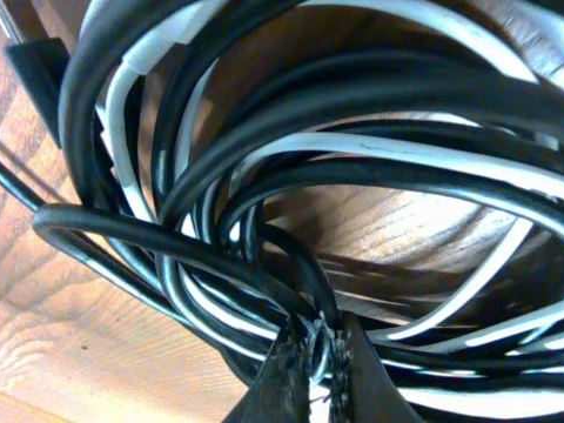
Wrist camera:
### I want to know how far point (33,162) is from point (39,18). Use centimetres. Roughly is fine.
The distance is about 5 cm.

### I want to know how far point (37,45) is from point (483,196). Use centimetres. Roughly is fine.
The distance is about 9 cm.

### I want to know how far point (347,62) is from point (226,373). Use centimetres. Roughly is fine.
The distance is about 20 cm.

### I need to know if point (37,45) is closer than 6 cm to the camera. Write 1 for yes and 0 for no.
0

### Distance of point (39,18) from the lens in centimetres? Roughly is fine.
8 cm.

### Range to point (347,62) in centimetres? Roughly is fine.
It's 6 cm away.

